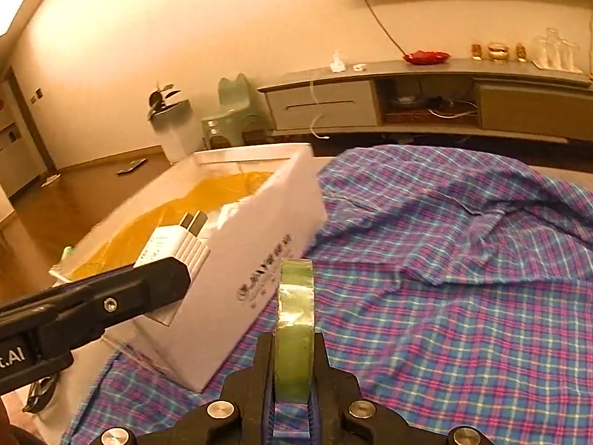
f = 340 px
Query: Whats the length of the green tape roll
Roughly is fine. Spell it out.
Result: forty-four millimetres
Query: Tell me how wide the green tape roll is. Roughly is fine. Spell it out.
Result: ten millimetres
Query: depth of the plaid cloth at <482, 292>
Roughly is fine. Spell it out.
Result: three hundred fourteen millimetres
